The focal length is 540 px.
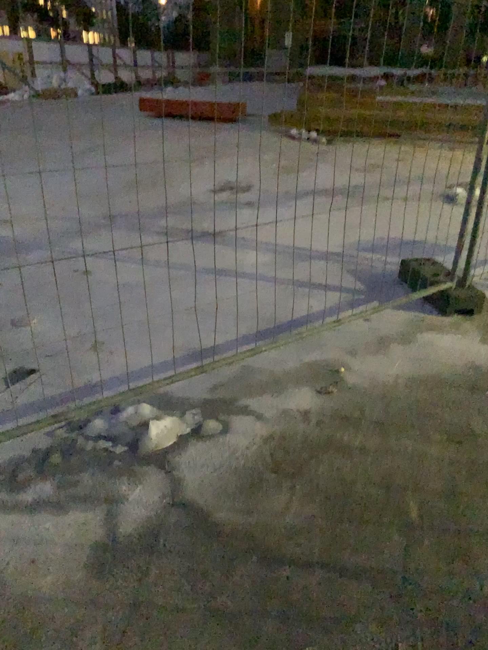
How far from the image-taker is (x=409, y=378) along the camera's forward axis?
99.6 inches

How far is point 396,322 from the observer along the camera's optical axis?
302 centimetres

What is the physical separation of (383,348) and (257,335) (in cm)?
66

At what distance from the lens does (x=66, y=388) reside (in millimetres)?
2367

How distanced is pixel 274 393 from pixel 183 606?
1.08 m

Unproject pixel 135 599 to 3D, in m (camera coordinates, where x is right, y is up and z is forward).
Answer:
(-0.30, -0.78, 1.50)

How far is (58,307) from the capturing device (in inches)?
94.3

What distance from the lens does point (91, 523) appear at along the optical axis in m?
1.73

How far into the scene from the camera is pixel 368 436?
2.14 meters

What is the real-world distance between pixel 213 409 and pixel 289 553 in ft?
2.56

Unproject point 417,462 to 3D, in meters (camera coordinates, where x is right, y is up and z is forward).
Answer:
(0.65, -0.54, 2.01)

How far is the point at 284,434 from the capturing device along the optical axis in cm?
215

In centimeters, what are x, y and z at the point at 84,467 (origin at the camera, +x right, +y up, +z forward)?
(-58, -54, 196)

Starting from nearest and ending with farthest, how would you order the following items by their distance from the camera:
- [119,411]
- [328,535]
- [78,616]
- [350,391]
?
[78,616], [328,535], [119,411], [350,391]

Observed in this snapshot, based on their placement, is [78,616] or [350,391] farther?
[350,391]

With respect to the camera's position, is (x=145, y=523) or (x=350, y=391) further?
(x=350, y=391)

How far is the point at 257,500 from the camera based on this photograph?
1828 mm

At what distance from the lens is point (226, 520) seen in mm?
1749

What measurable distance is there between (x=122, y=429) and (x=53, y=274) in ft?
2.66

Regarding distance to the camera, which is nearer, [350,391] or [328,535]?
[328,535]

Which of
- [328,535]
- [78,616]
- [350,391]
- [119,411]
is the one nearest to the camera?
[78,616]

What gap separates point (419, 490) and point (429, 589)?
0.39 meters

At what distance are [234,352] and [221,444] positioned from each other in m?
0.71
